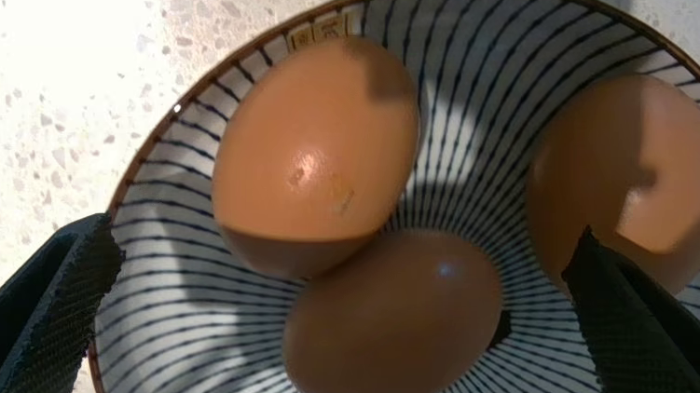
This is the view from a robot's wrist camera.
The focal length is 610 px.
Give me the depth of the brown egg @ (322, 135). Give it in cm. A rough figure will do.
12 cm

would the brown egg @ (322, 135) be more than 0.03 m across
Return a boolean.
true

